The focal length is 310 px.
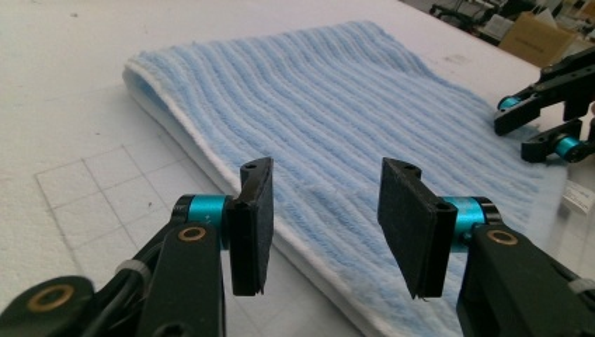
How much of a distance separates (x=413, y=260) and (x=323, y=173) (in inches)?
4.16

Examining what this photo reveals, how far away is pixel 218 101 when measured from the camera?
210 mm

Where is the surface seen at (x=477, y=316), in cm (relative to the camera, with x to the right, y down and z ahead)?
(4.0, 3.3, 6.7)

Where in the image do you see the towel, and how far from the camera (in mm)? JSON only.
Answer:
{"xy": [337, 106], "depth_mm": 243}

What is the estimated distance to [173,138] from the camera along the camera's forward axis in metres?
0.18

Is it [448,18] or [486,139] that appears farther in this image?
[448,18]

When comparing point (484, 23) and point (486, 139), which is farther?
point (484, 23)

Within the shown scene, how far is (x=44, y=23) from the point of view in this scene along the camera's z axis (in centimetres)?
23.5

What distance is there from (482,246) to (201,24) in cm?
31.2

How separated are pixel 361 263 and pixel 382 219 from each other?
0.142 ft

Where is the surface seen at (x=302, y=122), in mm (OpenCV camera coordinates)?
(3, -33, 217)

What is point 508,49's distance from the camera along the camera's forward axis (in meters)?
2.48

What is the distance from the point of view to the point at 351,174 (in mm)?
190

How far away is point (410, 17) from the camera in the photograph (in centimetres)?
50.7

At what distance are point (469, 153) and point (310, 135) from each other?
0.12m

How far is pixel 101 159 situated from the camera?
15.6 cm

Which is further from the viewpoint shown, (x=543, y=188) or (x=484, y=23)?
(x=484, y=23)

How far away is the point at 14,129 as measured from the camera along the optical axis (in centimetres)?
15.6
